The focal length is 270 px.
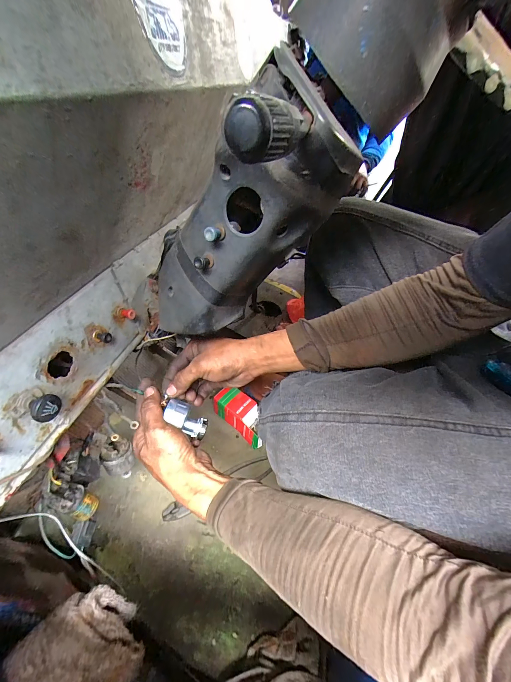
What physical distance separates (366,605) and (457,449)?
0.454 feet

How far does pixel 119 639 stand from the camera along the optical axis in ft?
0.937

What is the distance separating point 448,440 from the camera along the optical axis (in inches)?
9.20

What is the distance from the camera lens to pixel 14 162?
0.508 ft

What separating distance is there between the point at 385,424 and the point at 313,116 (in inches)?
9.46

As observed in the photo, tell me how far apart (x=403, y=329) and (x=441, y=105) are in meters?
0.260

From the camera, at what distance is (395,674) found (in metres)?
0.158

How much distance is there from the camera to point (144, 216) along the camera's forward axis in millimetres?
347

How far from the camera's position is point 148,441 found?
0.310 m

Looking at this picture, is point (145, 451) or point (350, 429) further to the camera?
point (145, 451)

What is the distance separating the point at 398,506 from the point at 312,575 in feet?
0.303

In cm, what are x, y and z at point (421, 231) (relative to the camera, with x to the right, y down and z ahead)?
(24.3, -16.0, 39.7)

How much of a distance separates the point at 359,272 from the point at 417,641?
0.410 m

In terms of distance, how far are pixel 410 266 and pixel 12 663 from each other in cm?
63.4

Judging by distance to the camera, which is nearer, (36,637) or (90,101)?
(90,101)

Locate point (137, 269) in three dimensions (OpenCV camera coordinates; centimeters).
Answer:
(-16.5, -10.0, 37.9)

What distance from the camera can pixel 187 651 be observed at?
418 millimetres

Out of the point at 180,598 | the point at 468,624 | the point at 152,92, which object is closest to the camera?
the point at 468,624

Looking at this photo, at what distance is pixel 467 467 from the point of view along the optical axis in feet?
0.741

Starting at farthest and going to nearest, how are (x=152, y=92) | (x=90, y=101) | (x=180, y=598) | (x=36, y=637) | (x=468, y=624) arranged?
(x=180, y=598), (x=36, y=637), (x=152, y=92), (x=90, y=101), (x=468, y=624)

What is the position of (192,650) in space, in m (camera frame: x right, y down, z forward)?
(-0.098, 0.479, 0.421)

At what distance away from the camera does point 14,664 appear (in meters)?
0.258

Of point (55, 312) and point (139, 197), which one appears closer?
point (55, 312)
